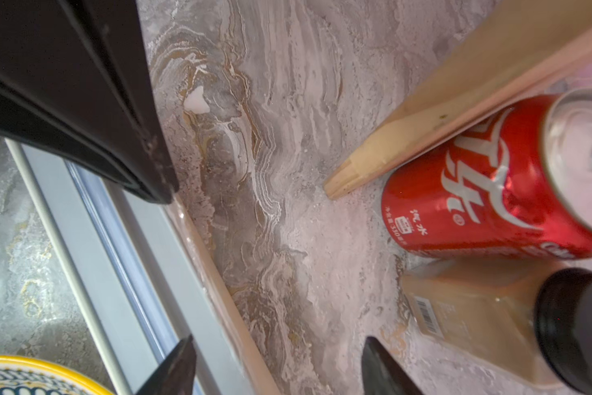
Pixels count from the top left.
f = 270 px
From the end effector fingertips to the can it is 10.8cm.
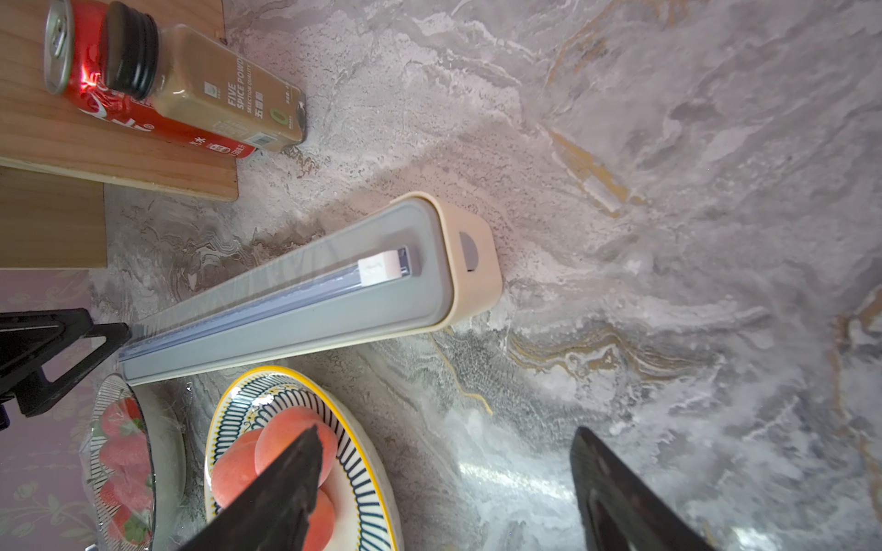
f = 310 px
From the end effector fingertips to the red can it is 28.0cm.
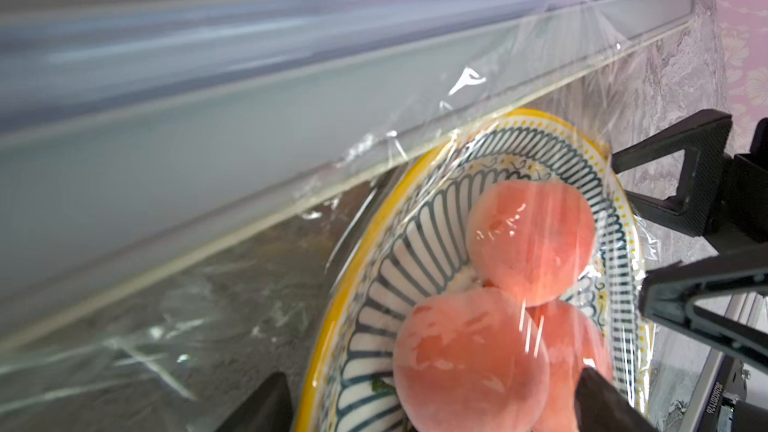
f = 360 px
From the end effector fingertips to the plastic wrap @ (66, 421) it is 8.8cm.
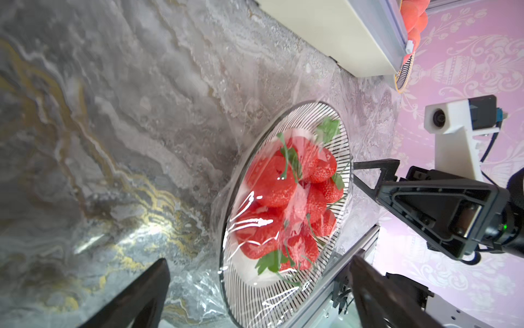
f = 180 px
From the end effector fingertips to the plastic wrap @ (281, 222) it is 5.4cm.
